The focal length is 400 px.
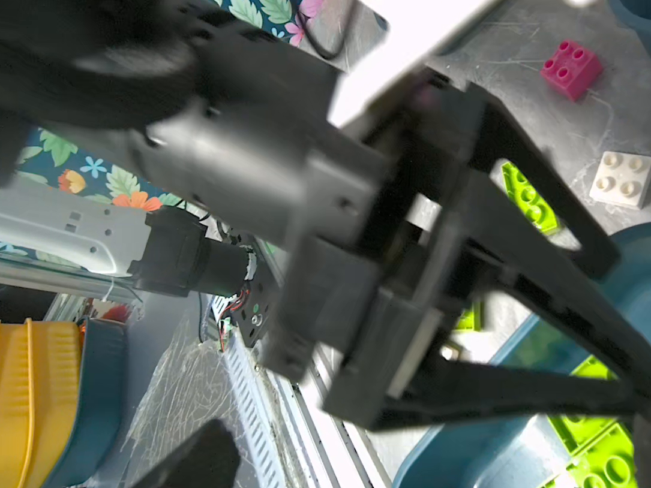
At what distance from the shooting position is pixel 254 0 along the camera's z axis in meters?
0.715

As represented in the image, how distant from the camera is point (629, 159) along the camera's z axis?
21.9cm

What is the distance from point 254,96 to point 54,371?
781 millimetres

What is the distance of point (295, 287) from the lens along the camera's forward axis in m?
0.107

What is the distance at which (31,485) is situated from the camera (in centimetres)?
72.4

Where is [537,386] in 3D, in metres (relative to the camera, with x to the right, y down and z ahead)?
(0.064, 0.040, 0.113)

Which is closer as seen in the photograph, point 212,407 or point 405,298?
point 405,298

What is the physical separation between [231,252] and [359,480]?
298 mm

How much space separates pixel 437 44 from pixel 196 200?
8.1 cm

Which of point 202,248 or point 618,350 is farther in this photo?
point 202,248

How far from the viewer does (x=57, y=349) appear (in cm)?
79.1

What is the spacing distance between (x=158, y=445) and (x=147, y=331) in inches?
8.28

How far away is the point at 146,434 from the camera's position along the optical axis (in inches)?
26.96

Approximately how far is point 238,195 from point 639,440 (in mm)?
114

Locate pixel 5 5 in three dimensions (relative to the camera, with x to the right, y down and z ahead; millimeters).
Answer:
(-54, -40, 85)

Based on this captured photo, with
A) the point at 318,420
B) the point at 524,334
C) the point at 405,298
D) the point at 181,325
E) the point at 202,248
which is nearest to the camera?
the point at 405,298

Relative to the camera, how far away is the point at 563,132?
269 mm

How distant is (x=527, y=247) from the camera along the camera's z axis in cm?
10.0

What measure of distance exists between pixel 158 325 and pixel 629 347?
76.4cm

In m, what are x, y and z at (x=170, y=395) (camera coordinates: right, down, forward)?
(-0.203, 0.197, 0.661)

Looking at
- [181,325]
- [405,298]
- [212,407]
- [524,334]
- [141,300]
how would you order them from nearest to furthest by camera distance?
[405,298]
[524,334]
[212,407]
[181,325]
[141,300]

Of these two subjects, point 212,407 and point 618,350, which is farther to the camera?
point 212,407

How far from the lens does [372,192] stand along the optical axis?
0.094 meters
